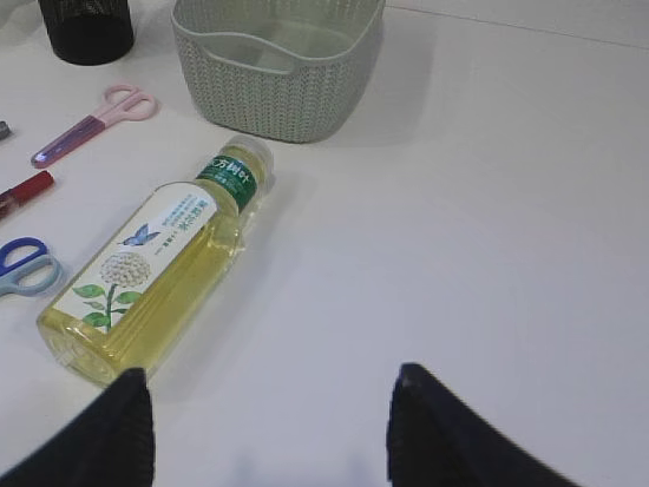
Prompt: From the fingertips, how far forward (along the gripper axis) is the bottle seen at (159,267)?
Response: About 0.208 m, forward only.

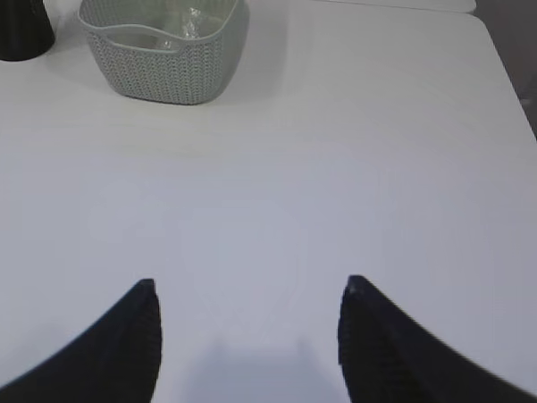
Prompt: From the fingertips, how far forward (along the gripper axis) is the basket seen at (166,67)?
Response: About 0.356 m, forward only.

